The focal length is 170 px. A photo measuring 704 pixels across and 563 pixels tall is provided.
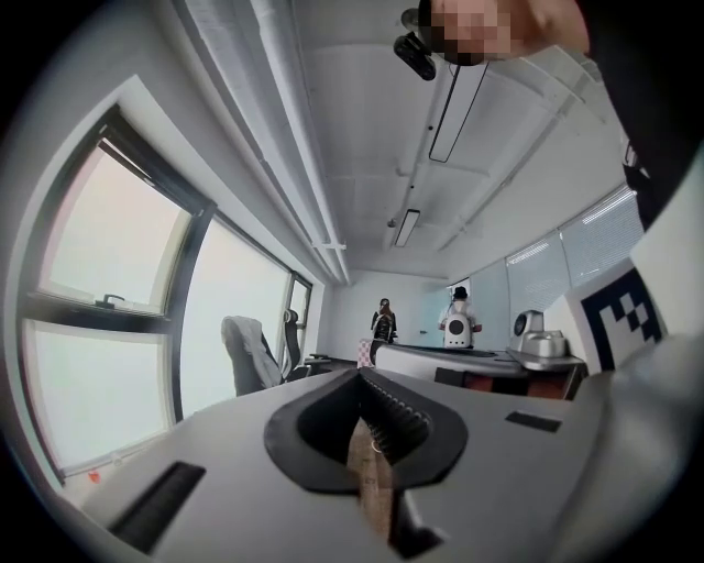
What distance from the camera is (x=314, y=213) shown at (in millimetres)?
1441

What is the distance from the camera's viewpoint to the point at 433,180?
2.199 meters

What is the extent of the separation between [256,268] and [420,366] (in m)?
1.960

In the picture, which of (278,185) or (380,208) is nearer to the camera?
(278,185)

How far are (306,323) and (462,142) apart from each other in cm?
376.7

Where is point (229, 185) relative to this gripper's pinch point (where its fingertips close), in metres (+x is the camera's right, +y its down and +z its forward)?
(-0.767, -0.649, 0.680)

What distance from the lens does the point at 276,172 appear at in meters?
0.905

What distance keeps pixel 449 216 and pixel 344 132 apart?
244.5 centimetres

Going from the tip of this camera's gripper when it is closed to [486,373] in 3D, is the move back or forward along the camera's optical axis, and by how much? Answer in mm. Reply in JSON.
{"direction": "back", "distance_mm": 46}

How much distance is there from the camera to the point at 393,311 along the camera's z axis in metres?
3.824

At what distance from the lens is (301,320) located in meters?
2.985

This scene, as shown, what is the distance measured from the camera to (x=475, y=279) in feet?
9.431

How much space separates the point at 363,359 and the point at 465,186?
3393 mm

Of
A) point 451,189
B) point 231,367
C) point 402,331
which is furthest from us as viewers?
point 402,331

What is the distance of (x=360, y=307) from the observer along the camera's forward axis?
3889 mm

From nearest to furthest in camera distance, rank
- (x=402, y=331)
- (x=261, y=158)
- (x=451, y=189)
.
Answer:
(x=261, y=158), (x=451, y=189), (x=402, y=331)

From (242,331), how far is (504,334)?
3.310 metres

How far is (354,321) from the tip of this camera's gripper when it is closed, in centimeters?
379.9

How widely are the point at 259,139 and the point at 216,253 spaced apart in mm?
932

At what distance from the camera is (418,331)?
366.9 centimetres

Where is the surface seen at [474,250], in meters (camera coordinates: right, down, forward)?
(2.431, -0.660, 2.910)

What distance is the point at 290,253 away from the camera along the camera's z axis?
1769 millimetres

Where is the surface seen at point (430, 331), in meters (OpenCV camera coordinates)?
(1.803, 1.153, 3.649)

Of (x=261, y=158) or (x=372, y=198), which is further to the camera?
(x=372, y=198)

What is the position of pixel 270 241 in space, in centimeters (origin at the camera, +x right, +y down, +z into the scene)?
(-81.9, -40.5, 150.3)

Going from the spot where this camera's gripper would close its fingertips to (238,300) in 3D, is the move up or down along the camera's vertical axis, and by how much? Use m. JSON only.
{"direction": "down", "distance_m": 0.122}

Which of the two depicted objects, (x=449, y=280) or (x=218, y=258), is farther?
(x=449, y=280)
